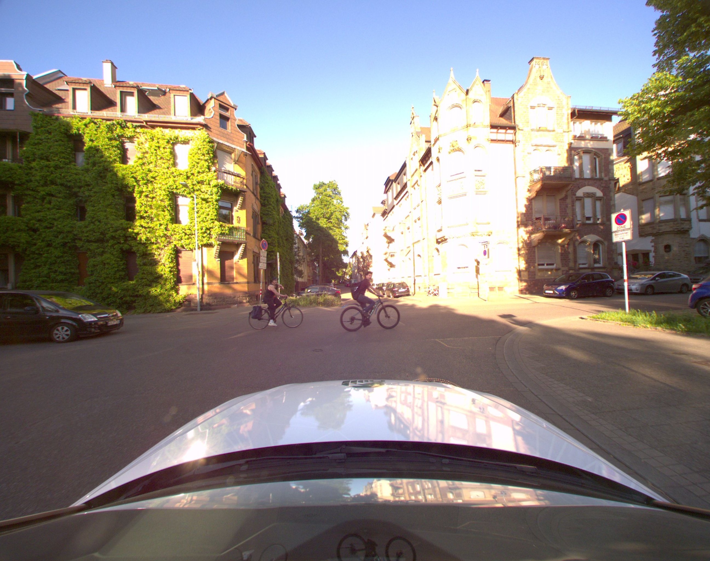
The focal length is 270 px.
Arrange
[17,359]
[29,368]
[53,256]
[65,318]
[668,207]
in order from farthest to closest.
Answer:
[668,207], [53,256], [65,318], [17,359], [29,368]

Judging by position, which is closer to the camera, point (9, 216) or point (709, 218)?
point (9, 216)

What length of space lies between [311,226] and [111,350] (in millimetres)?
32280

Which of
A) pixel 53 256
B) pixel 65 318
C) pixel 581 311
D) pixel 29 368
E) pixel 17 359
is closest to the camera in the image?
pixel 29 368

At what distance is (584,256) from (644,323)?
1733cm

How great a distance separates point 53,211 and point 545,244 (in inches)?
1253

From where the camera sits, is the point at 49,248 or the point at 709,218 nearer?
the point at 49,248

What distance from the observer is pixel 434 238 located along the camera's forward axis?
23.0m

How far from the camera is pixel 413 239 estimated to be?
28.1 meters

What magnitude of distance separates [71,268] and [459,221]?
24759 mm

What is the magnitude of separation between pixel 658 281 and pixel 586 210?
674 centimetres

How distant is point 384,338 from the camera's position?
274 inches

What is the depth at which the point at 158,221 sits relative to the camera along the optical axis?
15.9m

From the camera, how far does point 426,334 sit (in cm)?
725

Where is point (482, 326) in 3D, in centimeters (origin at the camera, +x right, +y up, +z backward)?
(381, -145, -826)

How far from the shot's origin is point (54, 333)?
308 inches

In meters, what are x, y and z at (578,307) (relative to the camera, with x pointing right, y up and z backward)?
(9.56, -1.24, -11.64)

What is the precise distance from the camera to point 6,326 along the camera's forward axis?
7.63m

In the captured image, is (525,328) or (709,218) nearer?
(525,328)

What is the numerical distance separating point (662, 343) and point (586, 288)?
13.7m

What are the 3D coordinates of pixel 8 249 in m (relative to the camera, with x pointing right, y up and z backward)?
(-19.30, 1.61, -14.59)

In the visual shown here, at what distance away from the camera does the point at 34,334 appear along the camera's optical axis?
774 cm

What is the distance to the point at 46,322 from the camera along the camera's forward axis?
7.80 metres
